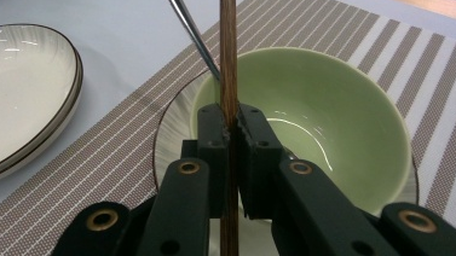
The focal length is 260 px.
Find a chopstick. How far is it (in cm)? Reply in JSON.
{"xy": [229, 239], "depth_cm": 8.4}
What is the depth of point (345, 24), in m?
0.31
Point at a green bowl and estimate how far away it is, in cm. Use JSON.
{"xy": [333, 114], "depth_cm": 19.1}
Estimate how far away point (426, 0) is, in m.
0.35
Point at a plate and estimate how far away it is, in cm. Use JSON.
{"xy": [16, 65], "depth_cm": 28.1}
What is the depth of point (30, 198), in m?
0.21
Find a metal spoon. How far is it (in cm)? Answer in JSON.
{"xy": [201, 47], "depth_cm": 17.2}
